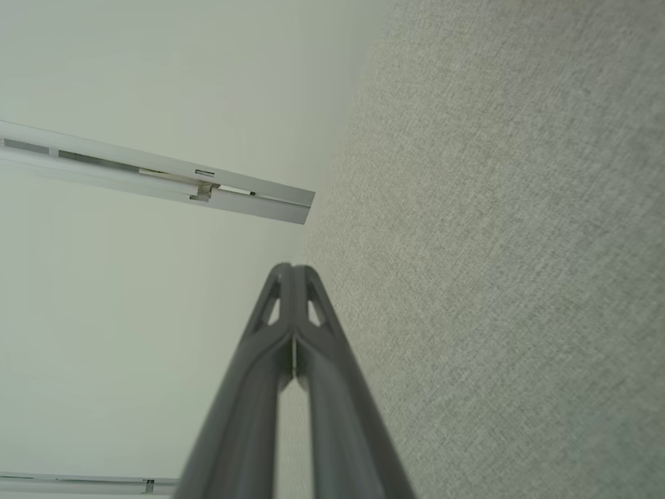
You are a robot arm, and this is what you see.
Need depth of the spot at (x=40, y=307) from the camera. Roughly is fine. 67 cm.
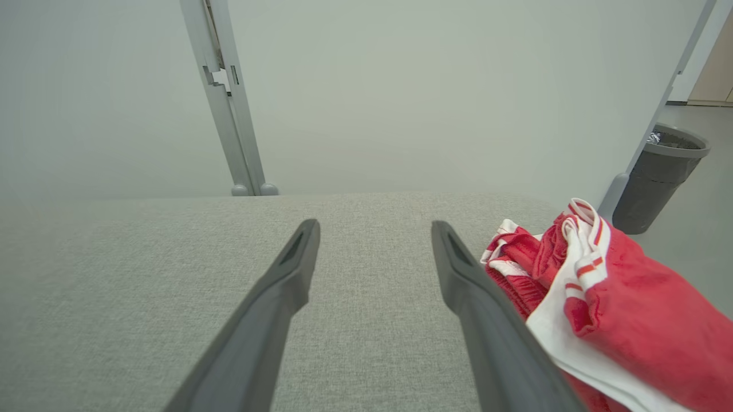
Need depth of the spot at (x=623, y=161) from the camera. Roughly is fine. 73 cm.
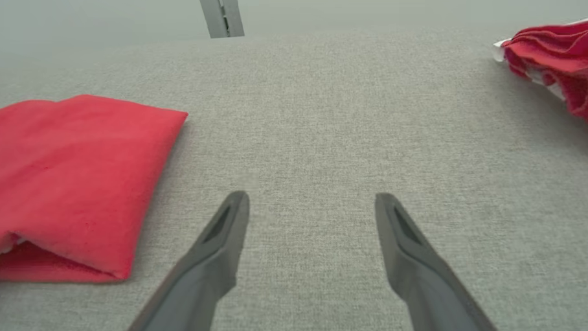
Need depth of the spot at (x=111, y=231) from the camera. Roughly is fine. 16 cm.
